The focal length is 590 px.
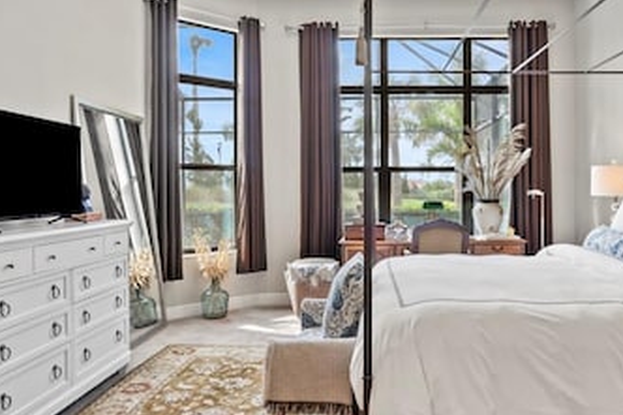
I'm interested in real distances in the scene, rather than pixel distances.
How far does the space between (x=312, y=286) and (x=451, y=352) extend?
3183mm

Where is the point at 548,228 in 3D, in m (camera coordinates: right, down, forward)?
(2.31, 0.20, 5.48)

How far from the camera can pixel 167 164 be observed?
5248 millimetres

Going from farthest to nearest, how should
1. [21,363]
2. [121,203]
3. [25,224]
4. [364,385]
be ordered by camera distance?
1. [121,203]
2. [25,224]
3. [21,363]
4. [364,385]

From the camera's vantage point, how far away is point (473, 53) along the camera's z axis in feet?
18.8

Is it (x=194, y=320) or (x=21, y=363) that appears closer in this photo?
(x=21, y=363)

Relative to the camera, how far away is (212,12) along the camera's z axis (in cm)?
556

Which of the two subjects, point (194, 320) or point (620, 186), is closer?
point (620, 186)

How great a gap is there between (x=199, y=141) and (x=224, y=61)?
2.74 feet

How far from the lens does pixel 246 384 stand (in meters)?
3.55

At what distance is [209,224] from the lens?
567 centimetres

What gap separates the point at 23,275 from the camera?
272 centimetres

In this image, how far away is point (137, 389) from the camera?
3.52 meters

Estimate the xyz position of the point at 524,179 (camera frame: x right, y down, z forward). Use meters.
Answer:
(2.06, -0.27, 5.46)

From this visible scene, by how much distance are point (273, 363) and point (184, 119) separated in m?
3.58

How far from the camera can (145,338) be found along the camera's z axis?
466 centimetres

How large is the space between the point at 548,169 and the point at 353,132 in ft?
6.38

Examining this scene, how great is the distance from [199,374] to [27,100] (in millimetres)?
1913

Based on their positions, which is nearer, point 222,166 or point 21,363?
point 21,363

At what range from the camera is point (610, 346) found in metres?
1.86

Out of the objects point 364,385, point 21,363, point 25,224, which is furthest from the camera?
point 25,224

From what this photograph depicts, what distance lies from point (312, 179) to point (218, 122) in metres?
1.04

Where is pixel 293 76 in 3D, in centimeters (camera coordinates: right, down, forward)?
(-16, -130, 580)
